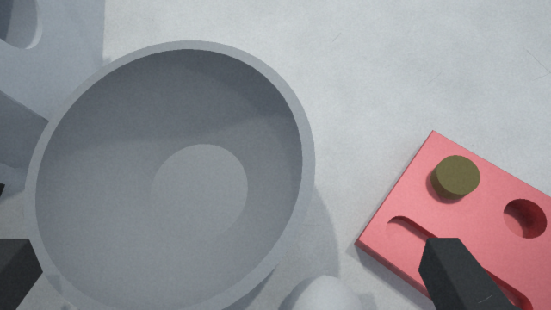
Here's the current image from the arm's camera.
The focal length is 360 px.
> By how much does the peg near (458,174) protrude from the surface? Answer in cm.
about 0.8 cm
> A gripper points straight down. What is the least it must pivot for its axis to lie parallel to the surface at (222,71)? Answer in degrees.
about 20°
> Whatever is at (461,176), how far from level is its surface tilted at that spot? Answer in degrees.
about 0°
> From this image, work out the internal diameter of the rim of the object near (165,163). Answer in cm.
about 9.4 cm
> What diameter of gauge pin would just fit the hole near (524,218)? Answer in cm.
about 1.4 cm
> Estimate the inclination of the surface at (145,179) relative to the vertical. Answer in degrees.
about 52°
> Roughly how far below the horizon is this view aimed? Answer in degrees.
about 68°
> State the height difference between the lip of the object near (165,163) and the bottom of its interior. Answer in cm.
about 3.6 cm
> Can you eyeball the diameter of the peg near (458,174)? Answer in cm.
about 1.5 cm
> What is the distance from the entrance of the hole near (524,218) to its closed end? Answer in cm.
about 1.2 cm
